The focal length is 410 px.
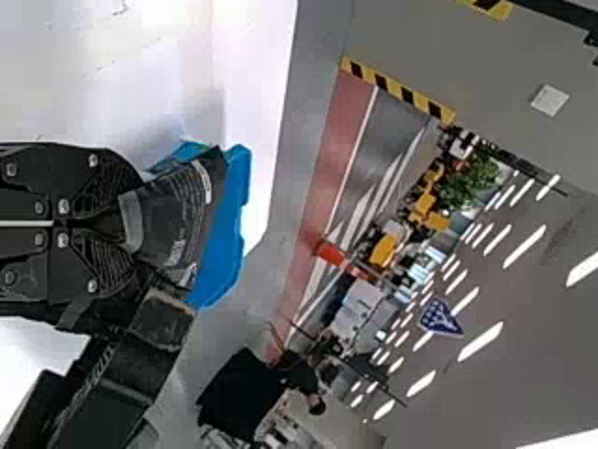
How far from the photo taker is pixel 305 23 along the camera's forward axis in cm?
205.4

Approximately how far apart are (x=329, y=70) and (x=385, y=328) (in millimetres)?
6852

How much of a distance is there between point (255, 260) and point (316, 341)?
5.146m

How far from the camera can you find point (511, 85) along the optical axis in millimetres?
2166

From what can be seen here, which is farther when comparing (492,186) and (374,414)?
(492,186)

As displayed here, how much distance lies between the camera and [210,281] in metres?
0.640

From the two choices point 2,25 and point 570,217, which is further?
point 570,217

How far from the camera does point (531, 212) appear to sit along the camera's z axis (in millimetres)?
7348

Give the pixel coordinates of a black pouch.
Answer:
[178, 217]

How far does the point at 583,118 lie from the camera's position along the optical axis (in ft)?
6.803

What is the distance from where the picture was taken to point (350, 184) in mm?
4683

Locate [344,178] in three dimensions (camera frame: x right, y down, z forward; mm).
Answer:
(476, -488, 4352)

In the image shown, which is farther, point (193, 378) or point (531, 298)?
point (531, 298)

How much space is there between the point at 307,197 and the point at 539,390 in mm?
2946

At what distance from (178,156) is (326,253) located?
4.691m

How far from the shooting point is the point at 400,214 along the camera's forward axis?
986.8 centimetres

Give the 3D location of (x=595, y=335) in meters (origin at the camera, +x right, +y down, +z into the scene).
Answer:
(2.678, 1.012, 3.850)

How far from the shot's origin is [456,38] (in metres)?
2.177
